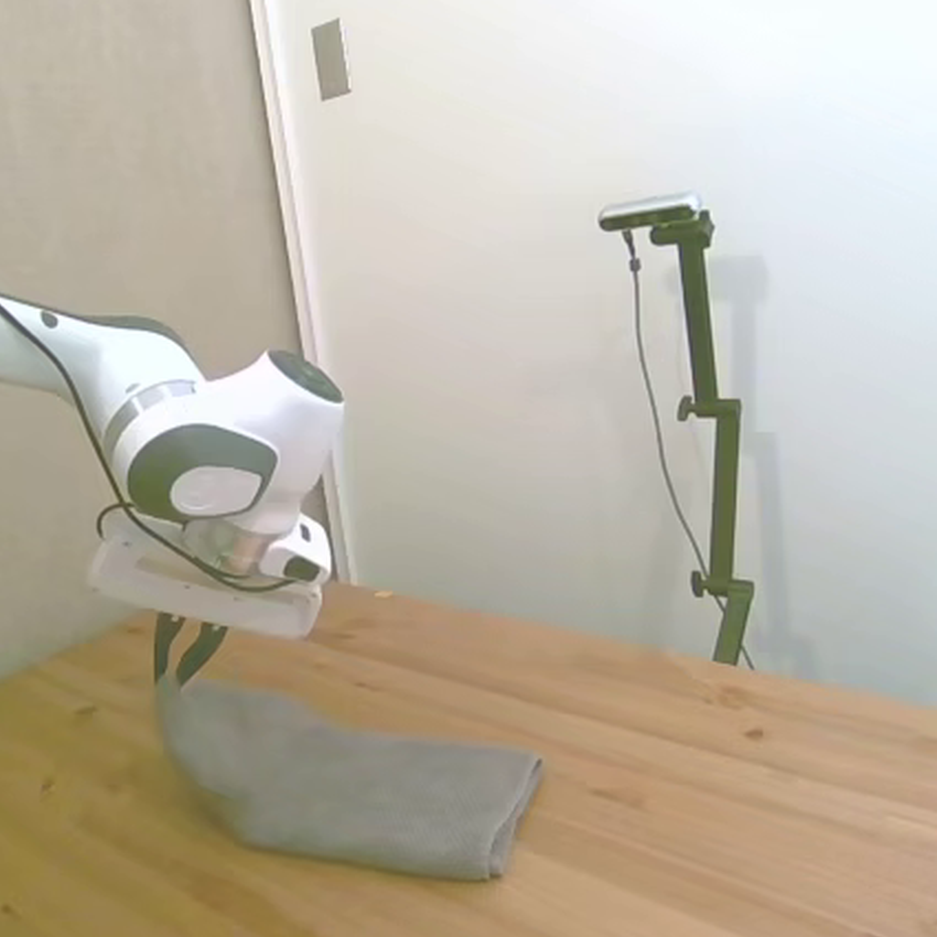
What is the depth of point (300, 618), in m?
0.78
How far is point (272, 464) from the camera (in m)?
0.64
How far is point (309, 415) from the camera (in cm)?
64.8
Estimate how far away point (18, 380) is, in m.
0.63
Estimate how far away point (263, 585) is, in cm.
75.7
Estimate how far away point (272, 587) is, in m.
0.76
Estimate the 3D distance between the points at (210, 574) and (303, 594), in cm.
8.6
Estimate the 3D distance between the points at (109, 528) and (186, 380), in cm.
16.1
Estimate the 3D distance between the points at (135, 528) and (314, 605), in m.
0.17
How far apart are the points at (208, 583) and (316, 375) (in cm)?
21.0
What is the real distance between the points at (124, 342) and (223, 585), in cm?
22.5
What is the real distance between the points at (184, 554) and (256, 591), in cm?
7.6
